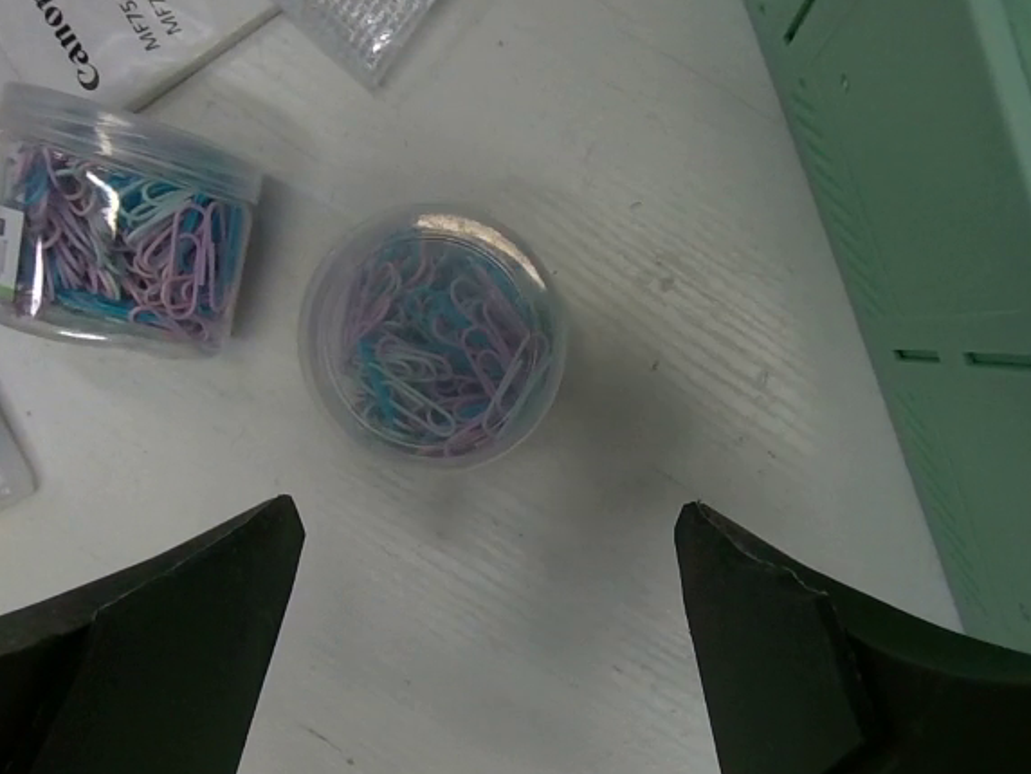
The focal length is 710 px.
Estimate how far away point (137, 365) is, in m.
0.219
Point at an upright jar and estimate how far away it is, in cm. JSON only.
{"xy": [433, 336], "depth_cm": 16.4}
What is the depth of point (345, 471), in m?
0.215
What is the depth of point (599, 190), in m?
0.194
